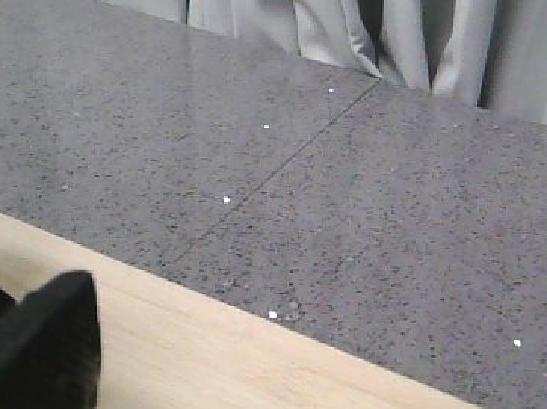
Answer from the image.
Looking at this photo, what's the depth of the pale wooden board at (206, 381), in millimetres? 294 millimeters
Horizontal alignment with the pale wooden board requires moving which way, left or right? Left
by how far is the pale wooden board above or below the gripper axis in the wrist cam image
[millimetres] Down: 130 millimeters
